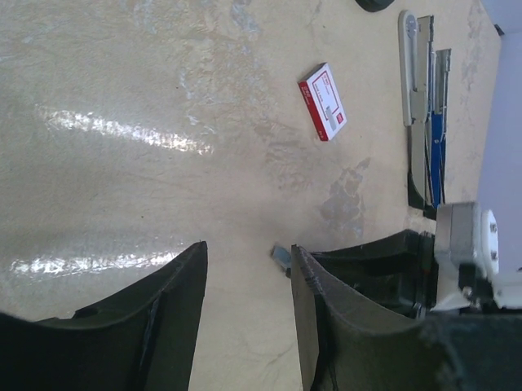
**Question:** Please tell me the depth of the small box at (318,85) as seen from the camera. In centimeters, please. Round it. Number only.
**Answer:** 31

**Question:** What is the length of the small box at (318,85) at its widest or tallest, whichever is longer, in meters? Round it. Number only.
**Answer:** 0.07

